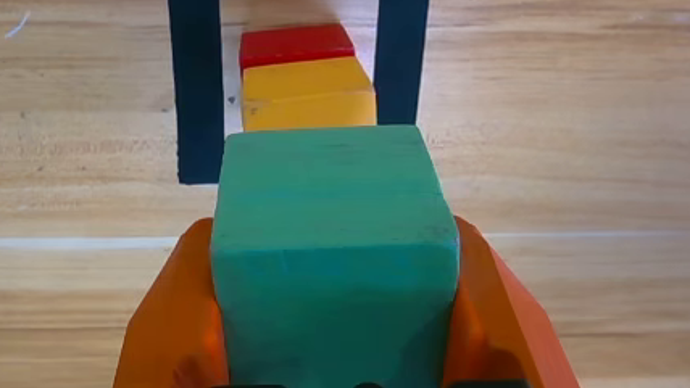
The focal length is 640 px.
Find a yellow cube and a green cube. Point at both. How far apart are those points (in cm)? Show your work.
Yellow cube: pixel (305, 94), depth: about 18.5 cm
Green cube: pixel (337, 242), depth: about 10.4 cm
Gap across the image: about 3.8 cm
Depth gap = 18.5 - 10.4 = 8.1 cm
Total distance = sqrt(gap across the image^2 + depth gap^2) = sqrt(3.8^2 + 8.1^2) = 8.9 cm
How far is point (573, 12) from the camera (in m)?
0.253
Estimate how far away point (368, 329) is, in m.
0.113
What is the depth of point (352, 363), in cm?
11.8
